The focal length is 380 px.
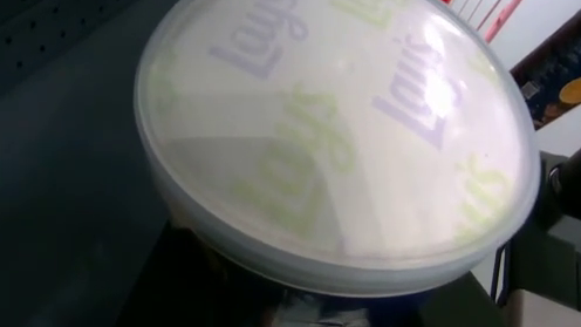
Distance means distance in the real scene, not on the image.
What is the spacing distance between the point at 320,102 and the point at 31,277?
24.3 cm

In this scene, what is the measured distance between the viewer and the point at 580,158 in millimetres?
474

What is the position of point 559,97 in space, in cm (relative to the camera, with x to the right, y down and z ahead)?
(25.8, -6.3, 39.1)

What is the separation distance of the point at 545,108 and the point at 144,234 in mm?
396

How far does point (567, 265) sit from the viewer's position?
45.9cm

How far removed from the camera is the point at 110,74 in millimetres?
336

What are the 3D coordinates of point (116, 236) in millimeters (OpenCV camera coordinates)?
(-117, 49, 250)

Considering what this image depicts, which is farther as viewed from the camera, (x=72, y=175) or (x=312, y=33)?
(x=72, y=175)

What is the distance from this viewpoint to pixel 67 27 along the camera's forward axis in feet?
1.117

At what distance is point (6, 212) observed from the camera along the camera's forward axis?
0.245 m

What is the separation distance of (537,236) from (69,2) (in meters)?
0.561

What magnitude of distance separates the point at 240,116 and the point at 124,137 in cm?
26.4

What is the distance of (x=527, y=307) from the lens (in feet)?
1.350

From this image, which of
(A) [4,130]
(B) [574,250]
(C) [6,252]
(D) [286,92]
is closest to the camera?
(D) [286,92]

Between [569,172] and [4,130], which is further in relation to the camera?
[569,172]

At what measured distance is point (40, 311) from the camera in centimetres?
21.5

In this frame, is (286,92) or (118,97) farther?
(118,97)

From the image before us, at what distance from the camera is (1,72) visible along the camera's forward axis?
0.295 m

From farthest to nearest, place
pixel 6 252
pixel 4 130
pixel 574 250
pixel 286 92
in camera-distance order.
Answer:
pixel 574 250 → pixel 4 130 → pixel 6 252 → pixel 286 92

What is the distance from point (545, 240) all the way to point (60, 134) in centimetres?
52.8

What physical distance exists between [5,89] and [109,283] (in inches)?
7.78

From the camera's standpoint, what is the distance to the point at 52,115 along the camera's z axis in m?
0.297

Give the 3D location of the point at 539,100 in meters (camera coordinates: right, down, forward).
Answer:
(0.245, -0.062, 0.400)
